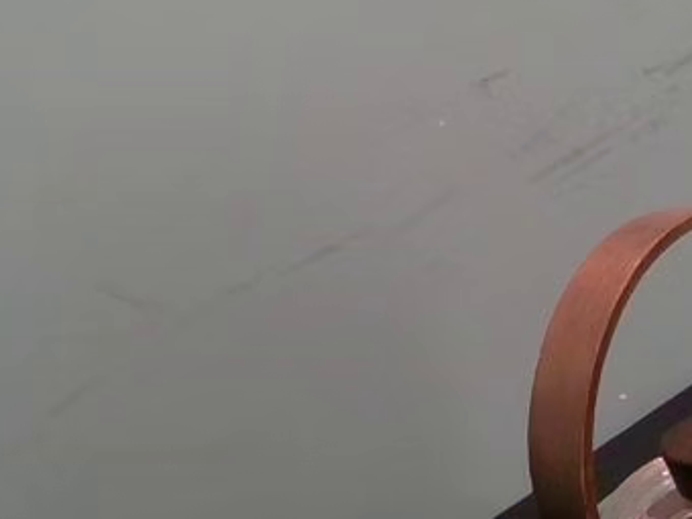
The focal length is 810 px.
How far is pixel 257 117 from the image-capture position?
395 millimetres

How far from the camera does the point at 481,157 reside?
430mm

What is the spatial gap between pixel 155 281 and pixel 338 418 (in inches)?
4.80

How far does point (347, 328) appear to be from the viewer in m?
0.425

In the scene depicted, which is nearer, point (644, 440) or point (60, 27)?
point (60, 27)

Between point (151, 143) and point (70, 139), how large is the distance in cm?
3.7

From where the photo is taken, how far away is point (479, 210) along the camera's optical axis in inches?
17.09

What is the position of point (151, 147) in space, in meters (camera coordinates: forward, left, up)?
(0.385, 0.092, 0.053)

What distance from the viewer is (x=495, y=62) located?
42.3 cm

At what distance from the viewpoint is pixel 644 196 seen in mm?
464

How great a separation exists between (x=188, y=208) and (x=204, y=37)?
81 mm

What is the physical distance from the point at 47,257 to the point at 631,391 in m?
0.337

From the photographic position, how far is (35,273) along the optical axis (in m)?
0.382

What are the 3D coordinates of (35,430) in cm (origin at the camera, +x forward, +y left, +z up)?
(39.5, 15.1, -8.3)

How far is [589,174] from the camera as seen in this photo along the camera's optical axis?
17.72 inches

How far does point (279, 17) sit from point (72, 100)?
0.344 feet

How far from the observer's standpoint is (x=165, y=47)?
37.9cm

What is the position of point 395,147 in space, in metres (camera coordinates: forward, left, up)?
(0.416, -0.026, 0.058)

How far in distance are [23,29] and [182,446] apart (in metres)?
0.214
